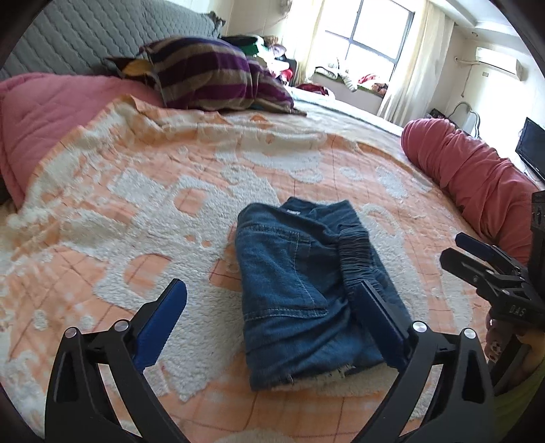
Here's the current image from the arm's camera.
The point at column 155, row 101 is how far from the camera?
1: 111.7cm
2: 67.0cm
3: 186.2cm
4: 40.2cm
4: 40.2cm
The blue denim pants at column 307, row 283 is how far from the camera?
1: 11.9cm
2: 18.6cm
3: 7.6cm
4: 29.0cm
2: 18.6cm
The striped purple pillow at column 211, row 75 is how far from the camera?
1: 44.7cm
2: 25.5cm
1: 44.7cm
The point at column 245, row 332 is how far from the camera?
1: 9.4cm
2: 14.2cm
2: 14.2cm
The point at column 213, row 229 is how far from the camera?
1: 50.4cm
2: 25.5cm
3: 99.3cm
2: 25.5cm
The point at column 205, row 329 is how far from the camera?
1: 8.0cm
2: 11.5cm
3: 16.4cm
3: 16.4cm
